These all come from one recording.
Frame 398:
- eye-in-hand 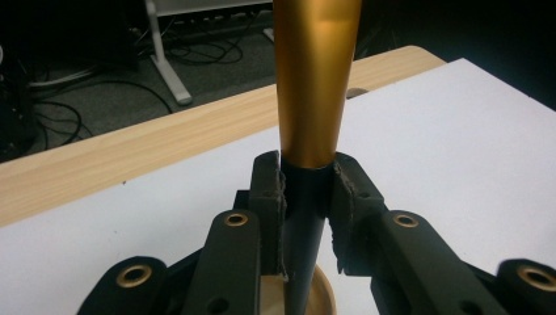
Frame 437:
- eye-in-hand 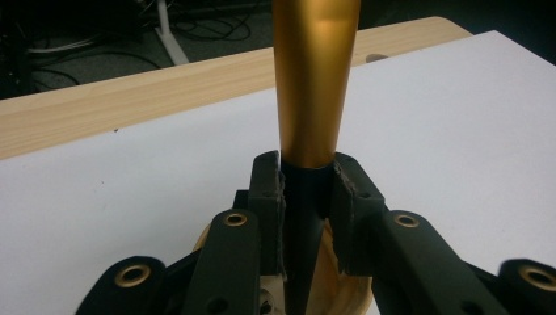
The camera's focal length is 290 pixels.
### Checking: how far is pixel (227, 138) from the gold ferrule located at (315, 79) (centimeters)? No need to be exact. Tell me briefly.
About 19 centimeters apart.

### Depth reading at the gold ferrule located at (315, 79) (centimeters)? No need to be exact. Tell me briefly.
7 centimeters, roughly.

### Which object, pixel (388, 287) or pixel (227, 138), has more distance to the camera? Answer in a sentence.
Pixel (227, 138) is more distant.

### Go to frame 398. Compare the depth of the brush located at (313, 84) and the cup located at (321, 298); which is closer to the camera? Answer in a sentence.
The brush is nearer.

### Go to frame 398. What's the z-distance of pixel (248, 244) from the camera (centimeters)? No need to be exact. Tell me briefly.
Estimated at 6 centimeters.

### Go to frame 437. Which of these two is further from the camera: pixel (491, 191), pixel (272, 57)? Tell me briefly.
pixel (272, 57)

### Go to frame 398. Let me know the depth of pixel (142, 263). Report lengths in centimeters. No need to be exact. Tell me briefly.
Maybe 6 centimeters.

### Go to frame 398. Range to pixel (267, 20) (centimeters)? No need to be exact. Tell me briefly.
193 centimeters, roughly.

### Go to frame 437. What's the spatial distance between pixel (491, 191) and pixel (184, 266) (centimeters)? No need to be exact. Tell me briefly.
roughly 29 centimeters

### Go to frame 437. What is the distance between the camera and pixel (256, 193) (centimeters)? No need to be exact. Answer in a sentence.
The depth is 8 centimeters.

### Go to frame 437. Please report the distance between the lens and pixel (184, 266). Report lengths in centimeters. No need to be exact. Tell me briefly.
Close to 7 centimeters.

